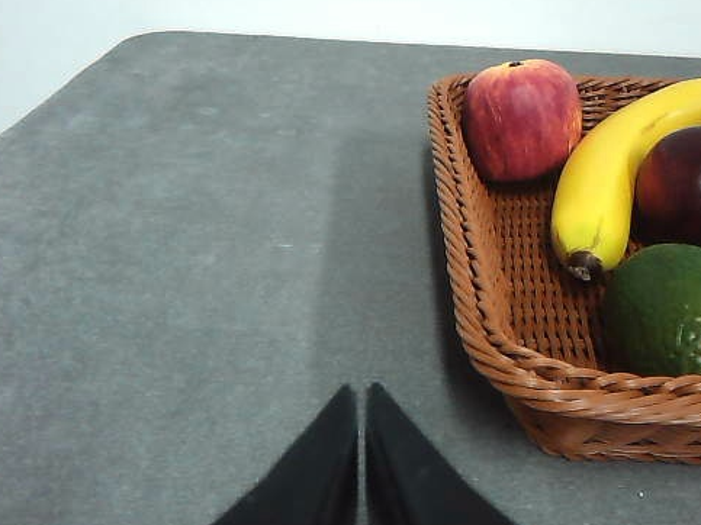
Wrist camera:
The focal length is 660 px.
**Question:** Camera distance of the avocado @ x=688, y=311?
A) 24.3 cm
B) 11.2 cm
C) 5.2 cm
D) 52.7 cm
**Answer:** A)

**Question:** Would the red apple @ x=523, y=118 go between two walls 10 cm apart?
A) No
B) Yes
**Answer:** B)

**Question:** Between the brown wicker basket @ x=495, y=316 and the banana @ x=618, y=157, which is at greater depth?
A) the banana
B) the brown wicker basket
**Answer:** A)

